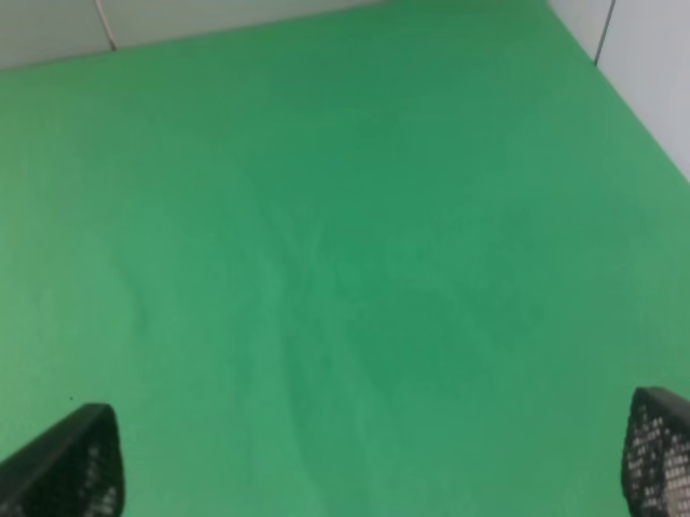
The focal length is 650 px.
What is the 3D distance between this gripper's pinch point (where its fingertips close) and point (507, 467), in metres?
0.237

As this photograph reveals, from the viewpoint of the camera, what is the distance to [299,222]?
45.3 cm

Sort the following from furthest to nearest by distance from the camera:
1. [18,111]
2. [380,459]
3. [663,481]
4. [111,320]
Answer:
[18,111] → [111,320] → [380,459] → [663,481]

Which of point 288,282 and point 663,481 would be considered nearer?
point 663,481

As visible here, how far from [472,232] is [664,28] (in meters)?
0.192

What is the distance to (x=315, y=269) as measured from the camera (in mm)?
424

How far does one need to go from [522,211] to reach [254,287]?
0.614ft

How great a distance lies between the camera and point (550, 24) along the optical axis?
582 millimetres

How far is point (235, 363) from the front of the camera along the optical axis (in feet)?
1.261

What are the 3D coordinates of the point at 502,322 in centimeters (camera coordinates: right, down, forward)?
(9.5, 3.7, 38.6)

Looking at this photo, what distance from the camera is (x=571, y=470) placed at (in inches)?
12.86

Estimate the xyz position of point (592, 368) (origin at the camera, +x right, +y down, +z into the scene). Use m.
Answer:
(0.138, 0.060, 0.362)

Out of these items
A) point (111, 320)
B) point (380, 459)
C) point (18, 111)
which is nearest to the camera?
point (380, 459)

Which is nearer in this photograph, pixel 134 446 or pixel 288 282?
pixel 134 446

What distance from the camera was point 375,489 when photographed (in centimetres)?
33.0

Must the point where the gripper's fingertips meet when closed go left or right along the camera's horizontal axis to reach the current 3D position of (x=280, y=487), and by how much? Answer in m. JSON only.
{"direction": "left", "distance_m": 0.036}

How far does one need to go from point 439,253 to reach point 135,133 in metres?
0.274

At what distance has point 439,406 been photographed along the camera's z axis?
1.165 ft

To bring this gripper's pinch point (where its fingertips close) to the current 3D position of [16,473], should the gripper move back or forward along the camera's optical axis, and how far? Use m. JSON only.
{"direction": "back", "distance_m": 0.027}

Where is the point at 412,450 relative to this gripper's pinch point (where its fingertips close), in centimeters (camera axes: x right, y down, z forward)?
(3.2, 6.9, 22.1)

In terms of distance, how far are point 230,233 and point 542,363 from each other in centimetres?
22.3

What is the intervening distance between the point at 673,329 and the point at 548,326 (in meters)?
0.069

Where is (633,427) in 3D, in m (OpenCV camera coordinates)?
(0.051, 0.029, 0.114)

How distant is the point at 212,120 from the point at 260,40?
11.1 centimetres

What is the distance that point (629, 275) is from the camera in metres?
0.401

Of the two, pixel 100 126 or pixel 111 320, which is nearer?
pixel 111 320

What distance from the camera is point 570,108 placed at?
0.507m
